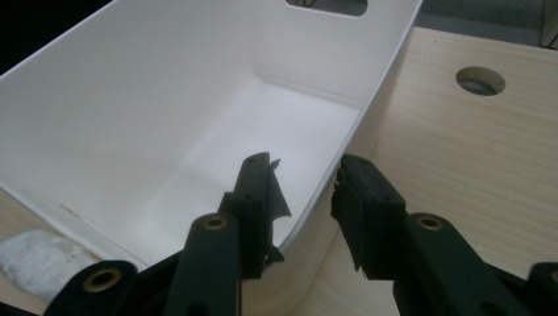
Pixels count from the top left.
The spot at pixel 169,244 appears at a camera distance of 23.7 cm.
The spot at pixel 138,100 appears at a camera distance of 24.4 cm.
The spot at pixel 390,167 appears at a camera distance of 26.4 cm.
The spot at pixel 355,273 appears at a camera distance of 21.5 cm.
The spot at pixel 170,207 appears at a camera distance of 25.7 cm.
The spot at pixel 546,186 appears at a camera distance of 24.0 cm.
